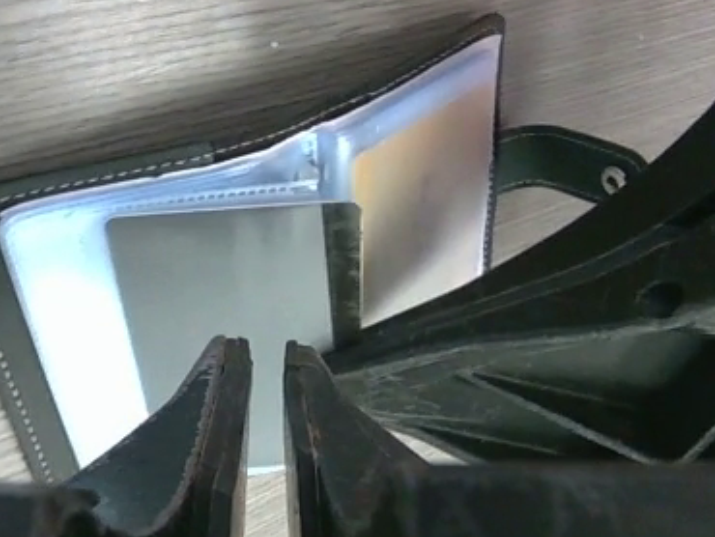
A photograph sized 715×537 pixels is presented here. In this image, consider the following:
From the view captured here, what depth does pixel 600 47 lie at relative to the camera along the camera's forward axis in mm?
253

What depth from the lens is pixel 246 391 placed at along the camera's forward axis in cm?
11.3

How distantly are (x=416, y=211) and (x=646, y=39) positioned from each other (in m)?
0.124

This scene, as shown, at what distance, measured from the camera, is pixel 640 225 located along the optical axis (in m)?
0.167

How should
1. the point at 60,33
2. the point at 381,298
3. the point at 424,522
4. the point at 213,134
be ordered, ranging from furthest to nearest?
the point at 381,298 → the point at 213,134 → the point at 60,33 → the point at 424,522

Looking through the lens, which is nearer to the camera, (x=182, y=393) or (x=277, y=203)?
(x=182, y=393)

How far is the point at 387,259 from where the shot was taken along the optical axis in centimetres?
19.5

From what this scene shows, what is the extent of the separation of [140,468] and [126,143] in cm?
10.1

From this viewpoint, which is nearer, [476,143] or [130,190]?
[130,190]

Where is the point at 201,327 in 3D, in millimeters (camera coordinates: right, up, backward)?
(-36, -14, -174)

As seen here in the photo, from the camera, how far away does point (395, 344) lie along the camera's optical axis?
176 millimetres

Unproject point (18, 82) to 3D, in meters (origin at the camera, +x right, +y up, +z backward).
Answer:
(-0.067, 0.037, -0.144)

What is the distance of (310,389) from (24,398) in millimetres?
94

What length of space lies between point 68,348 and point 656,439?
0.133 metres

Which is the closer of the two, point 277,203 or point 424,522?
point 424,522

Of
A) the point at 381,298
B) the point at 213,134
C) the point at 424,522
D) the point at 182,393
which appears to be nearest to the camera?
the point at 424,522

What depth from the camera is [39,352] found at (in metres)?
0.165

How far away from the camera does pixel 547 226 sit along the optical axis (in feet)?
0.907

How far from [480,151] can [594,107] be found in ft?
0.238

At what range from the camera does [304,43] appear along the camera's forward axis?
182mm

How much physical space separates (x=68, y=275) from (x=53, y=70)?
0.141 feet

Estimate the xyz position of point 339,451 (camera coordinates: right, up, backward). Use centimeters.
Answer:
(-0.2, -2.1, -8.9)

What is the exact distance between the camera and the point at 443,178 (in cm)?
20.3
